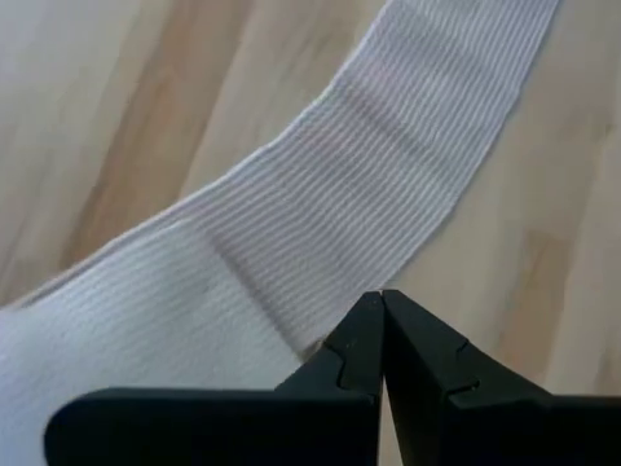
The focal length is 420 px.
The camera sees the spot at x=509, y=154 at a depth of 18.6 cm.
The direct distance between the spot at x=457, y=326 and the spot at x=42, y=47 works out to 19.4 cm.
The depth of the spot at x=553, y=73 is 19.4 cm.
